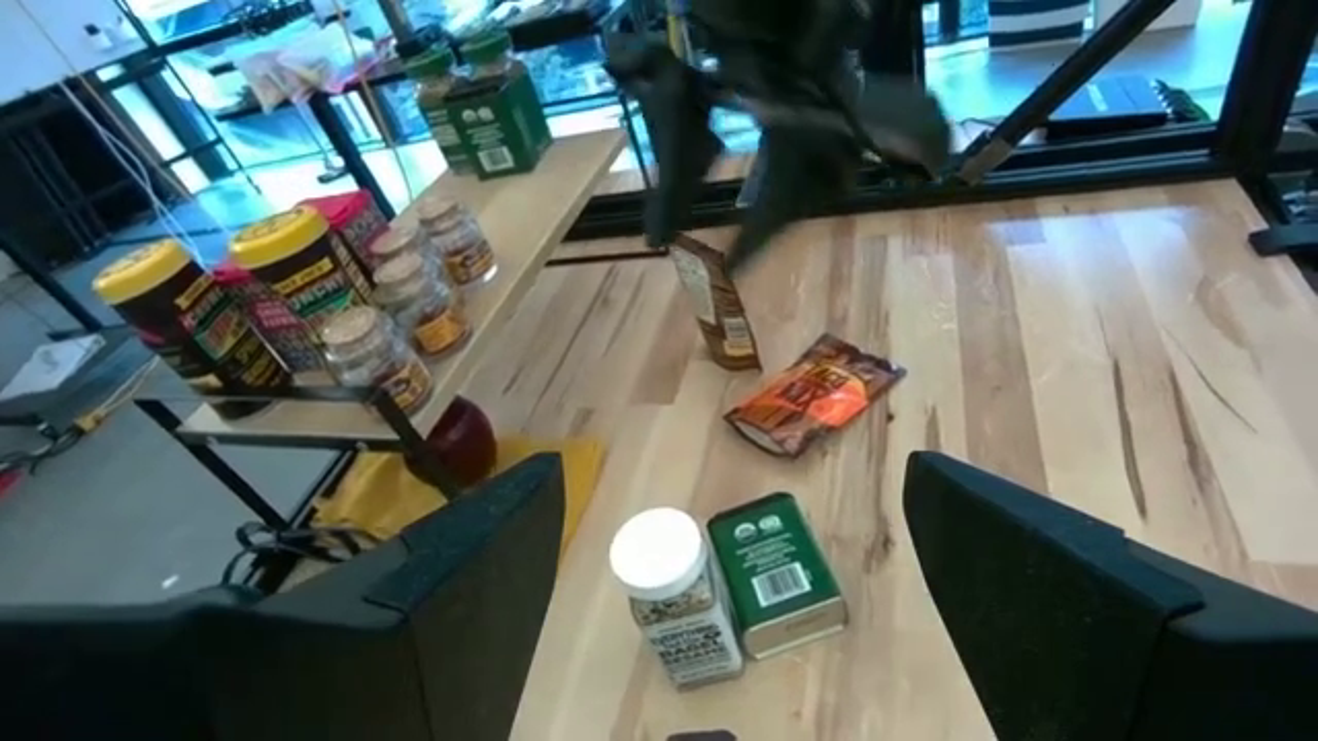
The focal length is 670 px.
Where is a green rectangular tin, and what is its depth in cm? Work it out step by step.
Pixel: (789, 606)
Endpoints: (750, 504), (801, 643)
Span in the image = √((801 - 750)² + (643 - 504)²) = 148 px
Physical span ≈ 8.5 cm
Depth = focal length · physical span / span in the image = 670 · 8.5 / 148 = 38.5 cm
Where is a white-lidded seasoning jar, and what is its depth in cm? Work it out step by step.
Pixel: (666, 569)
Endpoints: (636, 618), (722, 579)
Span in the image = √((722 - 636)² + (618 - 579)²) = 94 px
Physical span ≈ 4.7 cm
Depth = focal length · physical span / span in the image = 670 · 4.7 / 94 = 33.5 cm
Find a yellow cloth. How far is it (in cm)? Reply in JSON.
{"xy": [382, 501], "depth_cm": 53.6}
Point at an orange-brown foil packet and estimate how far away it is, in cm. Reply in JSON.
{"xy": [826, 390], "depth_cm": 50.1}
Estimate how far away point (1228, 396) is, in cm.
41.9
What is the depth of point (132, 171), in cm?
364.6
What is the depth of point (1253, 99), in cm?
53.7
